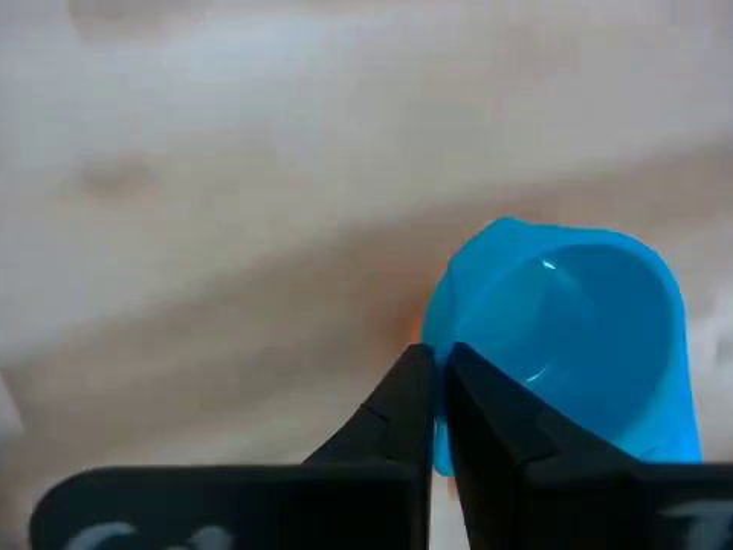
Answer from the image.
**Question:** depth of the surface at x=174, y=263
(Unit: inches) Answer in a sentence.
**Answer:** I'd say 8.1 inches.

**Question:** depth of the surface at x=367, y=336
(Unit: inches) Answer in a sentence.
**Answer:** I'd say 9.3 inches.

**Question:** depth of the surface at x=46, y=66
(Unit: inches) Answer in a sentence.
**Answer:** I'd say 7.0 inches.

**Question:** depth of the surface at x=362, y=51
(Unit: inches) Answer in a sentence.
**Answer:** I'd say 8.0 inches.

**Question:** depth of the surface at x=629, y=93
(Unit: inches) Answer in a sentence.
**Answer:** I'd say 9.4 inches.

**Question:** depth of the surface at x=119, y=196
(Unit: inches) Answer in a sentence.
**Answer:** I'd say 7.6 inches.

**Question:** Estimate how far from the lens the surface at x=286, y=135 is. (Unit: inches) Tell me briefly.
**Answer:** 8.0 inches or so.

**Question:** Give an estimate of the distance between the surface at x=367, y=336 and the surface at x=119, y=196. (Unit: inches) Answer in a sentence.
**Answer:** I'd say 4.7 inches.

